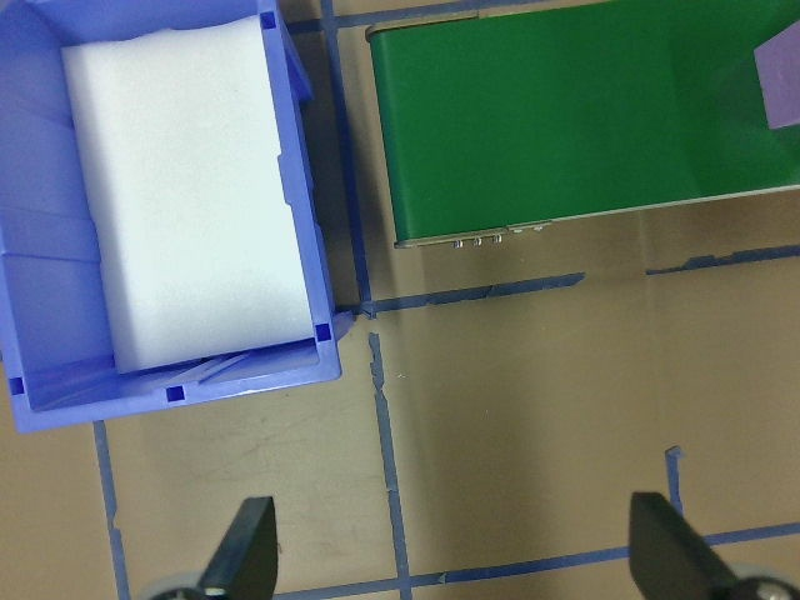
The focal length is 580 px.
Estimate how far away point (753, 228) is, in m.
0.483
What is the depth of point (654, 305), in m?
0.487
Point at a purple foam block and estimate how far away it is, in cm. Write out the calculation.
Location: (776, 55)
Edge pixels: (777, 35), (777, 128)
Span in pixels = 128 - 35 = 93 px
Physical span: about 6.1 cm
Depth = focal length * physical span / span in pixels = 580 * 6.1 / 93 = 38.0 cm
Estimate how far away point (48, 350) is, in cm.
38.1
